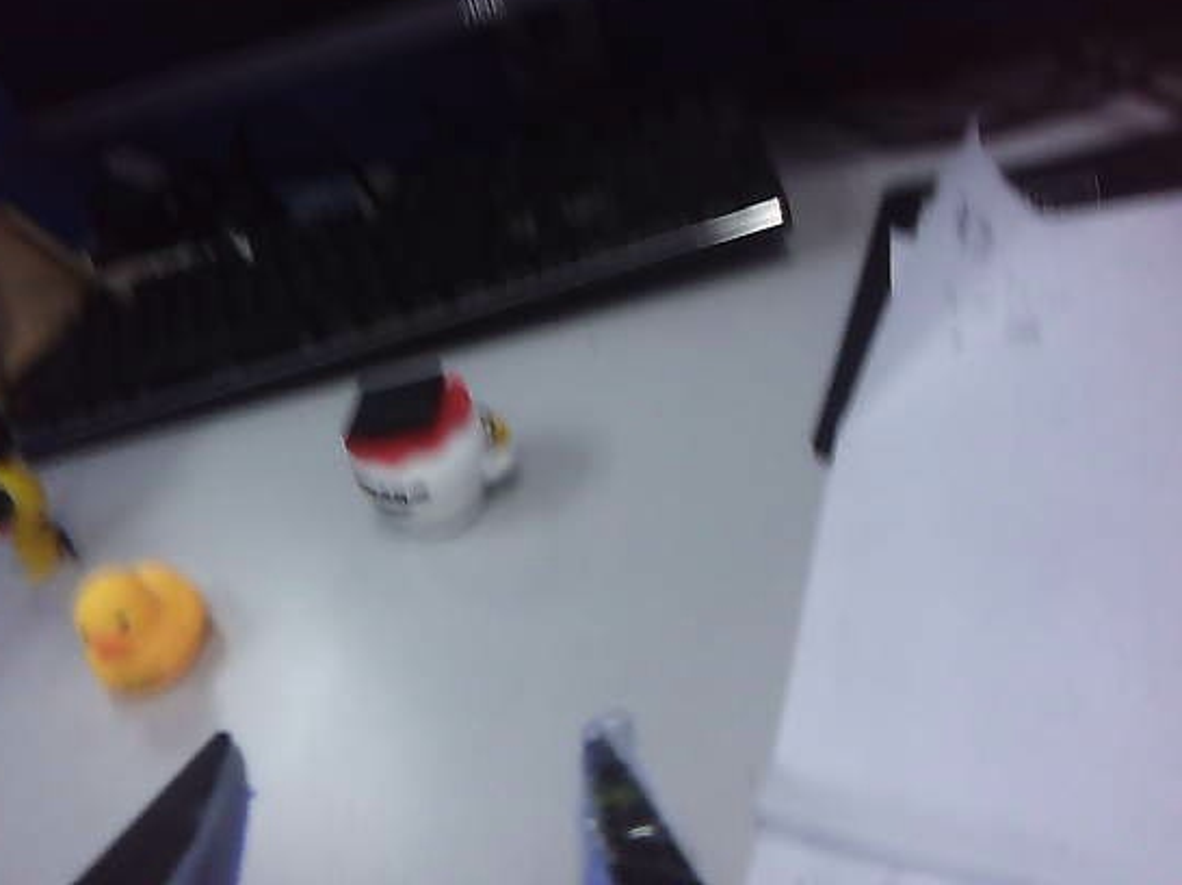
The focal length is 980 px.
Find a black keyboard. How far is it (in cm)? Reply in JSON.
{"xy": [449, 245], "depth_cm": 51.9}
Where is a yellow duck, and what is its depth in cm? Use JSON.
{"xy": [139, 615], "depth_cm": 35.6}
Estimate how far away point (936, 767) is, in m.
0.25
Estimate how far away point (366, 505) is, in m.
0.42
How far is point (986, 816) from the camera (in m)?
0.23
